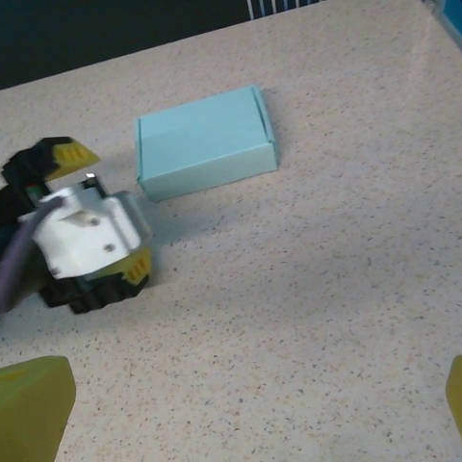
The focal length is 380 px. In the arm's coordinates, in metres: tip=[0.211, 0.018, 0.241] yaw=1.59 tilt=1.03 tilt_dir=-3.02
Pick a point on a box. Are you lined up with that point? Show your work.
Box: at (203, 142)
Where the gripper would land if lowered straight down: (311, 439)
Error right in the image ≈ -0.092 m
Error up in the image ≈ 0.285 m
Image right, in the arm's axes = (cos(yaw), sin(yaw)) = (cos(1.59), sin(1.59)) = (-0.019, 1.000)
Image up, in the arm's axes = (-sin(yaw), cos(yaw)) = (-1.000, -0.019)
Move = error right · image right + error up · image up = -0.092 · (-0.019, 1.000) + 0.285 · (-1.000, -0.019) = (-0.283, -0.097) m
New position = tip + move = (0.211, 0.018) + (-0.283, -0.097) = (-0.072, -0.079) m
Distance to move = √((-0.283)² + (-0.097)²) = 0.299 m
Lined up (within 0.02 m)? 0.299 ≥ 0.02, so no
